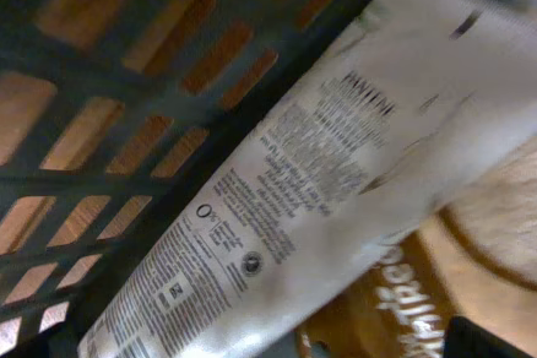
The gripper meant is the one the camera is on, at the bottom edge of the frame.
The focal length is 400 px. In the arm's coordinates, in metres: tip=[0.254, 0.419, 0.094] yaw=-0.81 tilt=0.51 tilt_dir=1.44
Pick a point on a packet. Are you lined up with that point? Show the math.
Packet: pixel (440, 81)
Going straight down, the gripper lands at: (289, 308)
Offset right in the image ≈ 0.040 m
Offset up in the image ≈ 0.065 m
Image right, in the arm's axes = (cos(yaw), sin(yaw)) = (cos(-0.81), sin(-0.81)) = (0.689, -0.724)
Image up, in the arm's axes = (-sin(yaw), cos(yaw)) = (0.724, 0.689)
Move = offset right × image right + offset up × image up = 0.040 × (0.689, -0.724) + 0.065 × (0.724, 0.689) = (0.075, 0.016) m
Target = tip + move = (0.254, 0.419) + (0.075, 0.016) = (0.329, 0.435) m
Length of the move = √(0.075² + 0.016²) = 0.077 m
Lined up (within 0.02 m)? 0.077 ≥ 0.02, so no
